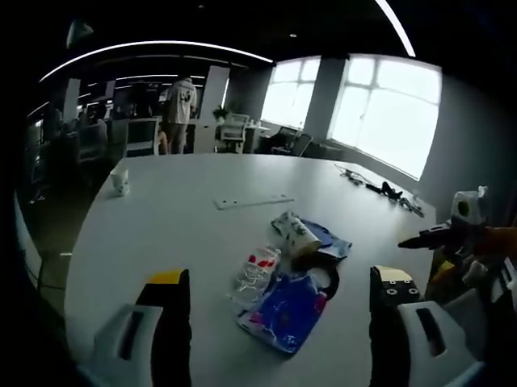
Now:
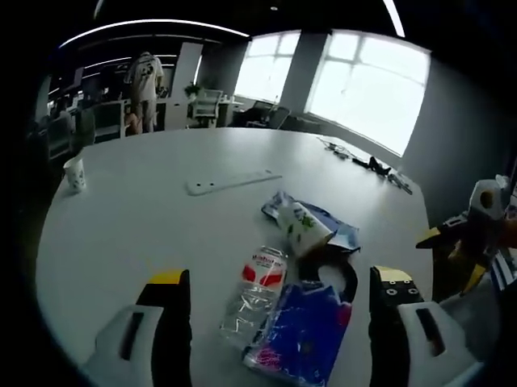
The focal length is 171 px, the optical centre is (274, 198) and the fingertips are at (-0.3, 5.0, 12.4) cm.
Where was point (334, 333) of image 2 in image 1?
[310, 313]
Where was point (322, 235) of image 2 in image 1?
[309, 240]
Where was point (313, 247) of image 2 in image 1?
[302, 249]
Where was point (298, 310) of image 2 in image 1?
[283, 291]
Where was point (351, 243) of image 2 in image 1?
[340, 253]
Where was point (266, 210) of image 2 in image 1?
[275, 223]
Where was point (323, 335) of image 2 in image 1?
[299, 313]
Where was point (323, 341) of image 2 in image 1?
[299, 317]
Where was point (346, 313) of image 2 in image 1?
[321, 300]
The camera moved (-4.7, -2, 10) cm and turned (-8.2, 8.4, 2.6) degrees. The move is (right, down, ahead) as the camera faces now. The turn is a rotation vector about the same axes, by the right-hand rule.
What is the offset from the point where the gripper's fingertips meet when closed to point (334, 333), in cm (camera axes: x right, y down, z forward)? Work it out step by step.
Match in image 1: (310, 313)
Lens distortion: too large to triangulate
Depth ≈ 15.8 cm
Right of the camera ≈ 7.7 cm
Down from the camera ≈ 17.3 cm
From the fingertips = (right, down, depth) − fingertips = (7.7, 17.3, 15.8) − (-0.3, 5.0, 12.4) = (8.0, 12.3, 3.4) cm
Would the fingertips close on that exact spot? no
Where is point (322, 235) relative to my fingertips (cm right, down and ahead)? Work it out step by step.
Match in image 1: (309, 240)
Lens distortion: small
Corrected for the turn = (309, 240) rotated by (8.2, -8.4, -2.6) degrees = (284, 213)
Shift in x = 284 − 322 = -38 px
Pixels from centre = 284 − 274 = 10 px
Depth = (focal length × move right − pixels from centre × move ahead) ÷ shift = (171 × (-4.7) − 10 × 10) ÷ (-38) = (-803.7 − 100) ÷ (-38) = -903.7 ÷ (-38) = 23.8 cm
Right of the camera ≈ 7.0 cm
Down from the camera ≈ 5.3 cm
From the fingertips = (right, down, depth) − fingertips = (7.0, 5.3, 23.8) − (-0.3, 5.0, 12.4) = (7.3, 0.3, 11.4) cm
Would the fingertips close on that exact spot? no
